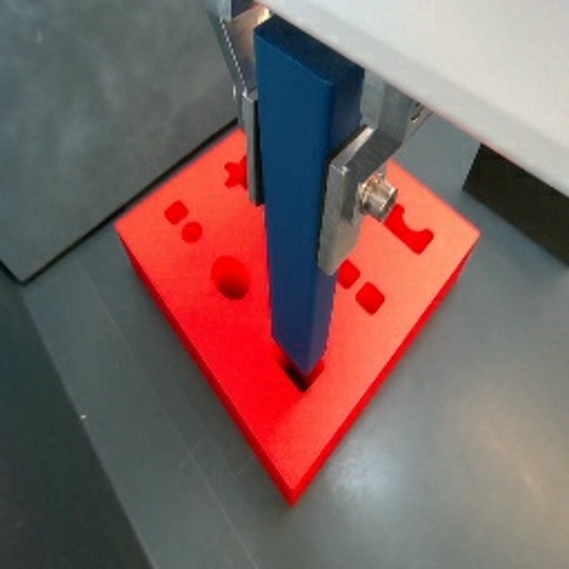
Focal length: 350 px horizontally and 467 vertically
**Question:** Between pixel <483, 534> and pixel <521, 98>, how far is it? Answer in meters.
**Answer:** Just about 0.263 m.

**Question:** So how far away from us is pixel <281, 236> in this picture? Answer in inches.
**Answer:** 6.2 in.

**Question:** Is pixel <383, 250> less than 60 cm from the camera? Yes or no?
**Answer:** Yes.

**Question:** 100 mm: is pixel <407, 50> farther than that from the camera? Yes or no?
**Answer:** No.

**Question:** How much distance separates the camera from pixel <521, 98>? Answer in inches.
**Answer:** It's 2.3 in away.

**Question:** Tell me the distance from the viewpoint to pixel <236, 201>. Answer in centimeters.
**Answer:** 32.0 cm from the camera.

